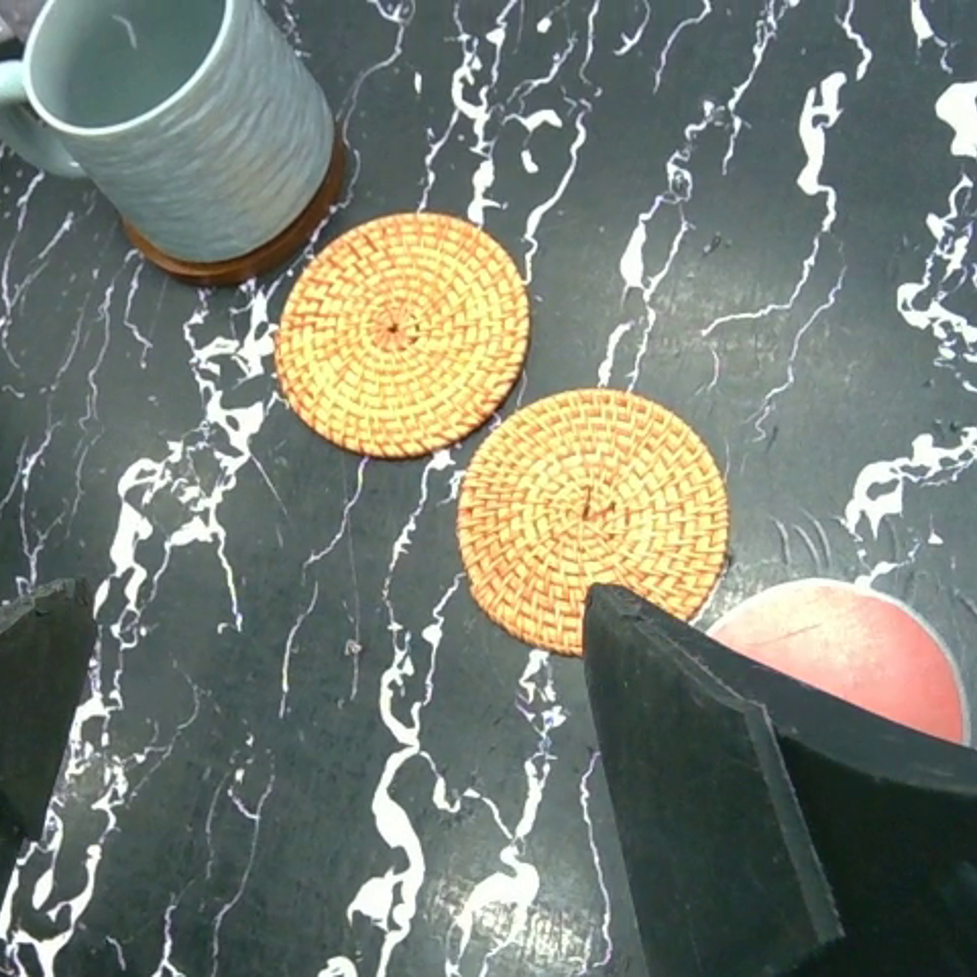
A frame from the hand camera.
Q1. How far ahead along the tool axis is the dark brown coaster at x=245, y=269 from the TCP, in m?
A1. It's 0.244 meters.

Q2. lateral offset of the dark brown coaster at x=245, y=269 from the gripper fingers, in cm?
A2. I'd say 4.7 centimeters left.

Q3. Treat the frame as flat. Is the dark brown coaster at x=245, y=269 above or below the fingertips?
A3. The dark brown coaster at x=245, y=269 appears above the fingertips in the frame.

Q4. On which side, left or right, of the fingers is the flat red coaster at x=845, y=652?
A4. Easy: right.

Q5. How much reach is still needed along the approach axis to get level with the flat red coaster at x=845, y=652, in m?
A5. Roughly 0.063 meters.

